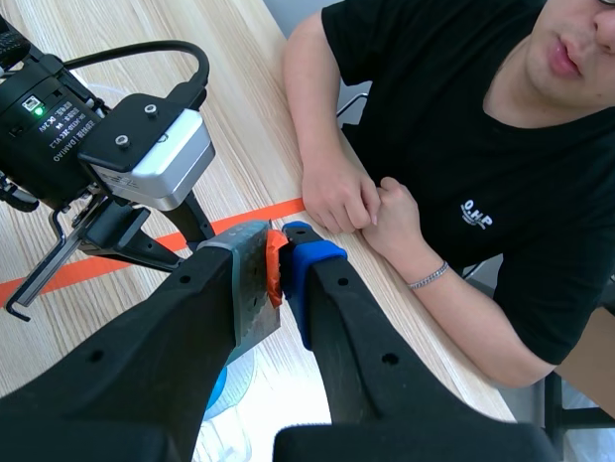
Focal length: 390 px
1. More than 100 millimetres between the camera and the point at [159, 387]?
(A) Yes
(B) No
B
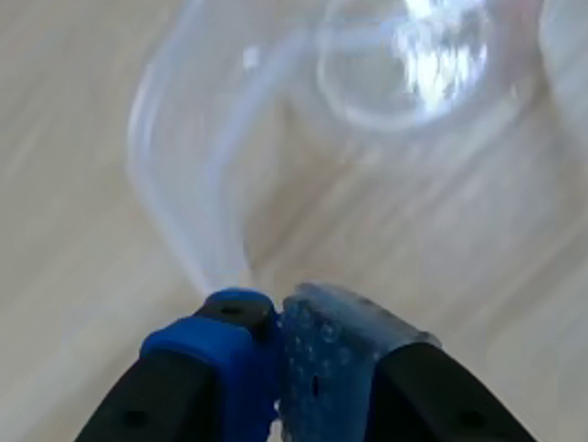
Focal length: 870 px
2. More than 60 millimetres between the camera and the point at [202, 392]?
(A) Yes
(B) No
A
